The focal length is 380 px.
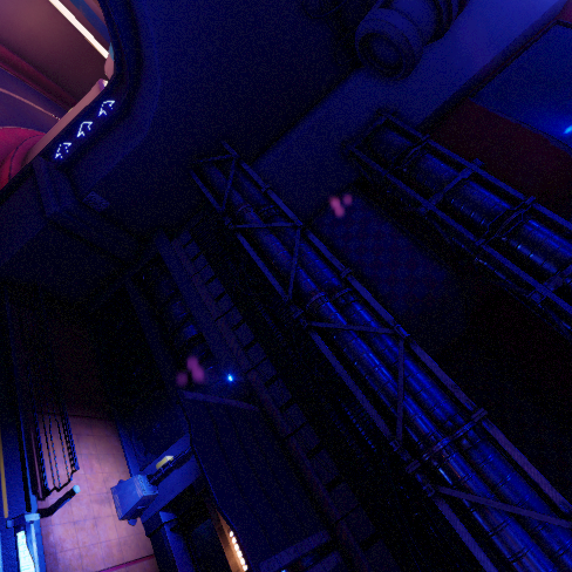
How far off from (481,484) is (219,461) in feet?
18.6

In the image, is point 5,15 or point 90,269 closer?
point 90,269

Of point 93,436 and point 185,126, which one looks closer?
point 93,436

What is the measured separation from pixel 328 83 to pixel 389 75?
366cm

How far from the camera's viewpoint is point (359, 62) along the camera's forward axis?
1732 centimetres

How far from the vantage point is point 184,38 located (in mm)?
13004

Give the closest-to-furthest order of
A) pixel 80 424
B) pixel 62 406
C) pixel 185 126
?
pixel 62 406
pixel 80 424
pixel 185 126

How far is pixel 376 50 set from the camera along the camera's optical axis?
14299 millimetres

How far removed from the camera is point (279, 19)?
1428 cm

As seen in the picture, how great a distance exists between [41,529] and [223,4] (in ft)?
56.3

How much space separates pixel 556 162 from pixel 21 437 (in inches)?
862

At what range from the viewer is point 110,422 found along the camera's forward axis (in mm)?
14625

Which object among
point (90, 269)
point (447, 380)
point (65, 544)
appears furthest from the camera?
point (90, 269)

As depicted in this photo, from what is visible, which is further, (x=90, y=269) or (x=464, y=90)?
(x=464, y=90)

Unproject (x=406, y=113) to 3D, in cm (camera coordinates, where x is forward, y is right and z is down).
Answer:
(1786, 572, -830)

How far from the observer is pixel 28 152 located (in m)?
22.2

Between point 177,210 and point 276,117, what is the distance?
6348 mm

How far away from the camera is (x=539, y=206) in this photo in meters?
13.1

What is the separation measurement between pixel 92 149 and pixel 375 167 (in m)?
12.4

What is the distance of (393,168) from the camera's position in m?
17.4

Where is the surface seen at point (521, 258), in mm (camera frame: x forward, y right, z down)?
(13590, 8375, -1015)

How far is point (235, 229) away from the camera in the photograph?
1385 centimetres

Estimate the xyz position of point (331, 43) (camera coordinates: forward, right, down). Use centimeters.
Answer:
(1613, 196, -1059)
